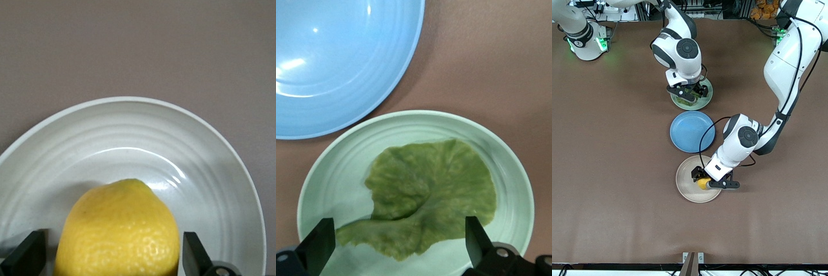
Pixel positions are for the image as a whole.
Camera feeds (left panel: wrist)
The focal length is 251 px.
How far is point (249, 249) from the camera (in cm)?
18.0
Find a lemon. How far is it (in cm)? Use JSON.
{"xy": [115, 245], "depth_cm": 10.2}
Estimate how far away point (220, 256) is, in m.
0.181
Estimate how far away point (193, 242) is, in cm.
13.7
